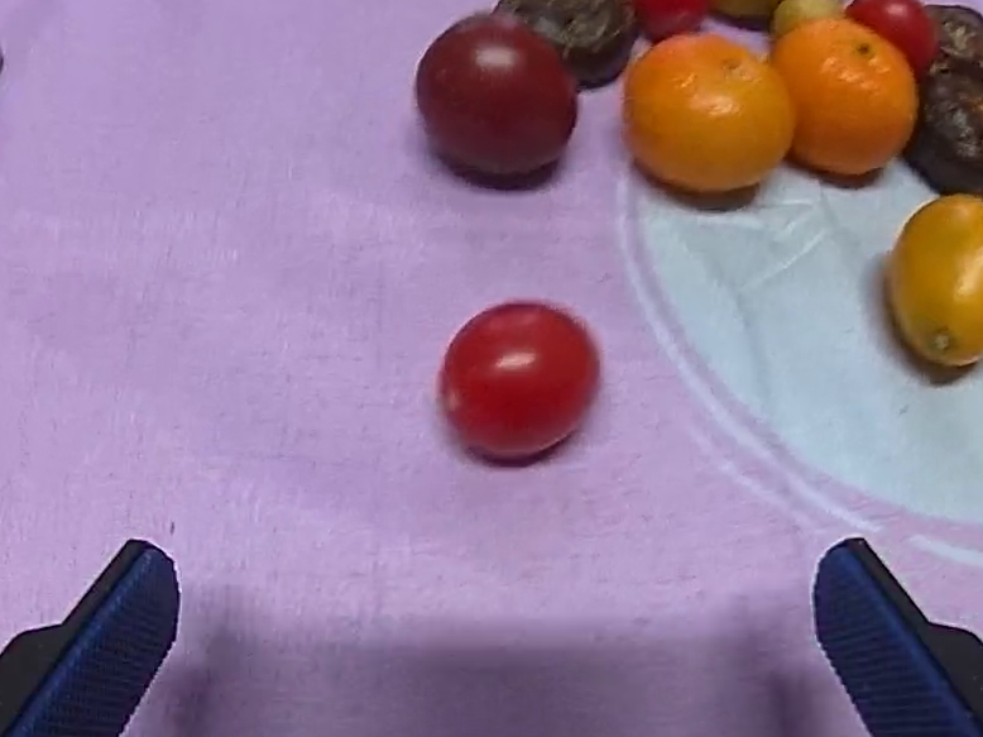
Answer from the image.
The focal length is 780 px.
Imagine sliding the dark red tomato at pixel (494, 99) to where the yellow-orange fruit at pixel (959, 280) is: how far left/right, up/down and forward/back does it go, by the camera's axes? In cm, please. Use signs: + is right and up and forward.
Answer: (10.1, -4.1, -2.2)
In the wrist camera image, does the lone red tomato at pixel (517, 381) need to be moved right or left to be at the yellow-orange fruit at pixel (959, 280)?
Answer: right
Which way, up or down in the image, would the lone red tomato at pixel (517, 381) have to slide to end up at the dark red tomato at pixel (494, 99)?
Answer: up
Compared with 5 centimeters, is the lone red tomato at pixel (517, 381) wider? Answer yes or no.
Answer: no
